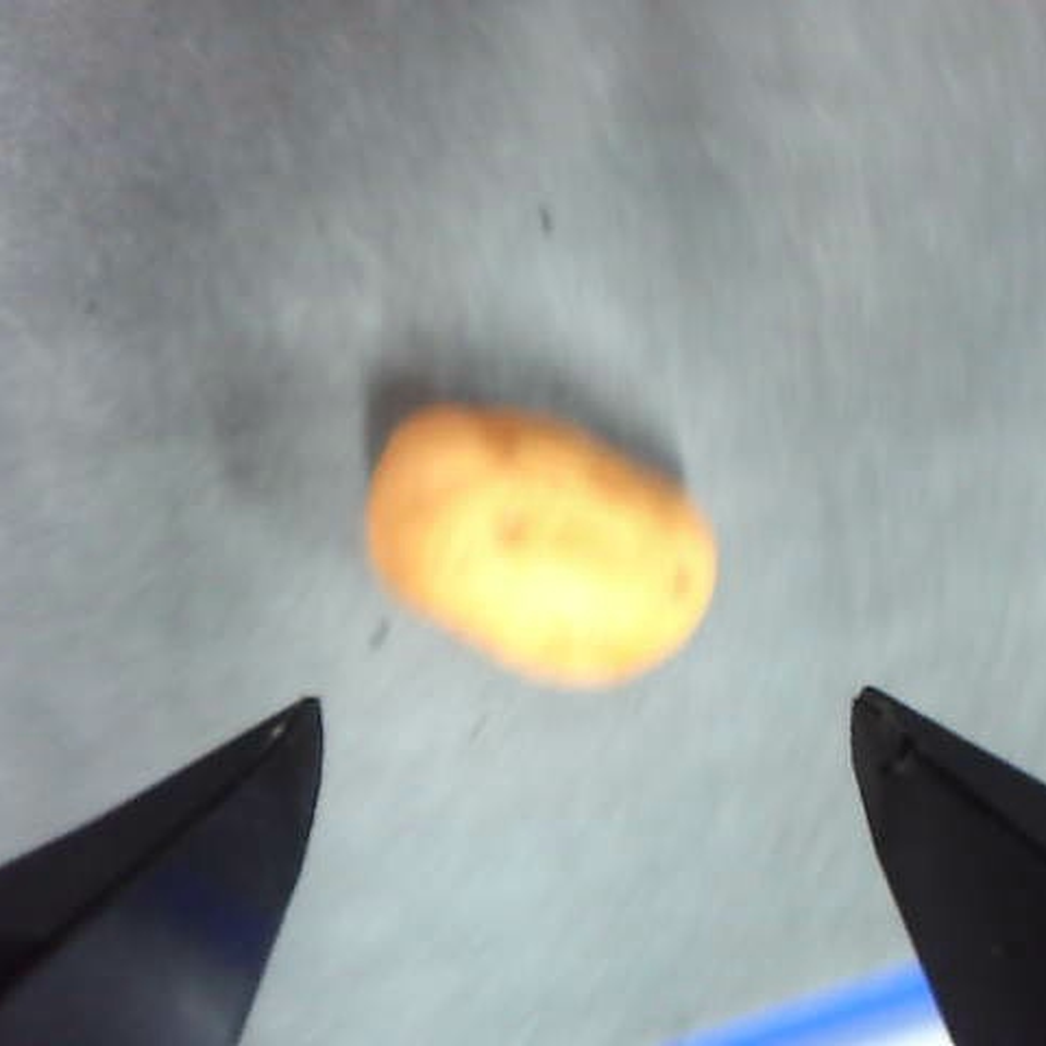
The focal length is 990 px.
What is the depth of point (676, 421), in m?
0.291
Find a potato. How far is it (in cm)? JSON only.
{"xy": [517, 532], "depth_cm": 22.8}
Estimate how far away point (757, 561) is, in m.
0.302
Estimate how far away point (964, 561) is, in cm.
31.6
